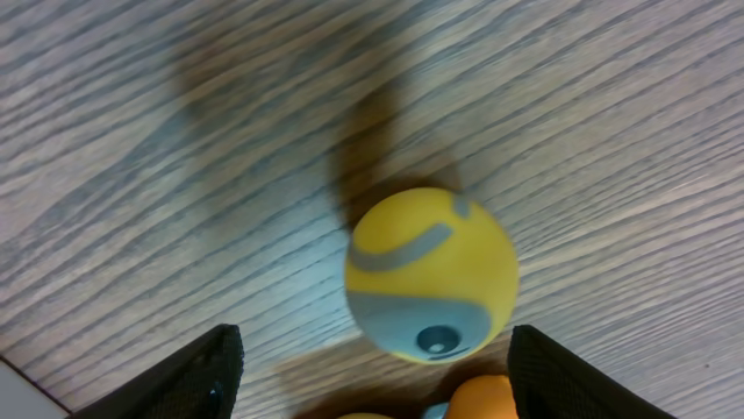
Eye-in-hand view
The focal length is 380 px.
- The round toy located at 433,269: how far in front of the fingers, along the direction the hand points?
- Around 1.6 centimeters to go.
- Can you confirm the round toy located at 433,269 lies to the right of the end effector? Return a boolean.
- true
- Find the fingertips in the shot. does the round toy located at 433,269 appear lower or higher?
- In the shot, the round toy located at 433,269 appears higher than the fingertips.
